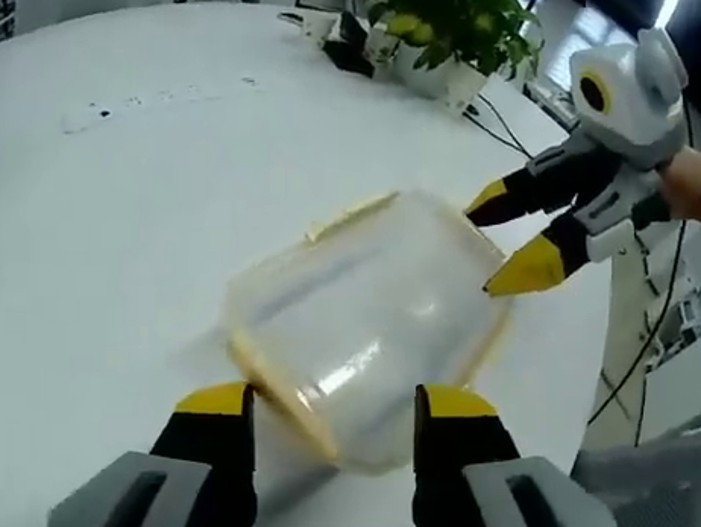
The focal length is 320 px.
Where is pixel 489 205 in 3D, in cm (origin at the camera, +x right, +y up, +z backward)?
(10.0, 4.0, -21.4)

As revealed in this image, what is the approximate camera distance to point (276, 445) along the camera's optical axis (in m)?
0.157

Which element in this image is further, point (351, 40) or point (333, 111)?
point (351, 40)

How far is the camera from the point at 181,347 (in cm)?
16.8

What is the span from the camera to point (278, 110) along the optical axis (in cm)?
35.4

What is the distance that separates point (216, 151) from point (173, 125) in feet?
0.214

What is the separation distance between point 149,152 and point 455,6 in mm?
538

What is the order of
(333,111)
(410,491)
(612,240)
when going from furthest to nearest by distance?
(333,111), (410,491), (612,240)

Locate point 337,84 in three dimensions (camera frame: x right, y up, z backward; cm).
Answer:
(-1.9, 29.0, -46.6)

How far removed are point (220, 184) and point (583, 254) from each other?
270 mm

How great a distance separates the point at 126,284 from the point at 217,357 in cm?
7.8

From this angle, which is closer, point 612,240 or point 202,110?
point 612,240

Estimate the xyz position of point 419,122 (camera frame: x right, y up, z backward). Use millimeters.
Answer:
(115, 228, -482)

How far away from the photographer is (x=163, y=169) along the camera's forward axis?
0.236m

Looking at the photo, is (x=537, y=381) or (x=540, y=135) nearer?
(x=537, y=381)

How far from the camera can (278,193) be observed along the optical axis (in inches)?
10.64

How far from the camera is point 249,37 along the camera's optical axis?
494 millimetres

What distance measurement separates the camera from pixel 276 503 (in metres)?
0.137

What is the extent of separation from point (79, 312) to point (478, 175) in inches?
19.73

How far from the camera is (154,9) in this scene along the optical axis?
48.1 cm

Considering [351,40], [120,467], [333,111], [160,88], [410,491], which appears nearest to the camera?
[120,467]

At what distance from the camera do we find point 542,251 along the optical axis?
0.153 meters

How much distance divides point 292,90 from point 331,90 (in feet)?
0.235
